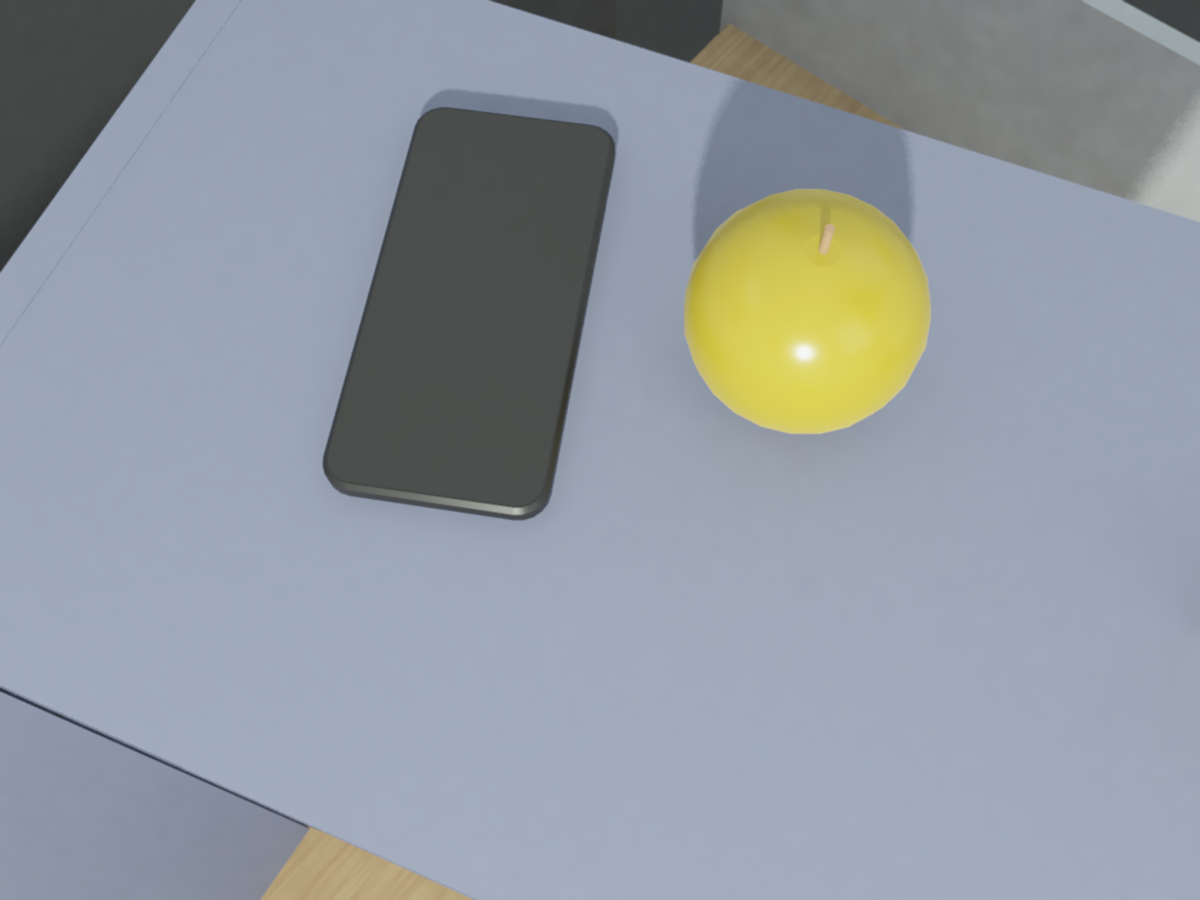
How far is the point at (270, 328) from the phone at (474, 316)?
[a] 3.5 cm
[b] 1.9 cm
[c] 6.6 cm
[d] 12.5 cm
c
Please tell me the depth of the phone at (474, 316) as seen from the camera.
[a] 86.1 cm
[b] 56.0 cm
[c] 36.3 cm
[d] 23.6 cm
c
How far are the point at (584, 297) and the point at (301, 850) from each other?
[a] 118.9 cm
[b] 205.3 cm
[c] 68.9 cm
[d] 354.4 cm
c
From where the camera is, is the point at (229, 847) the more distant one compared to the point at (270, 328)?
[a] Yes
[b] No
a
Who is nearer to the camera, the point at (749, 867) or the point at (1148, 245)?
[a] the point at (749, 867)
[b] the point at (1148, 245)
a
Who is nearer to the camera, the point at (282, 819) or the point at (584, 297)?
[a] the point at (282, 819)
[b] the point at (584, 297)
b
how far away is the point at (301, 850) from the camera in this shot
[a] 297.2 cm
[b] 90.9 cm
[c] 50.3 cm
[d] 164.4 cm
b
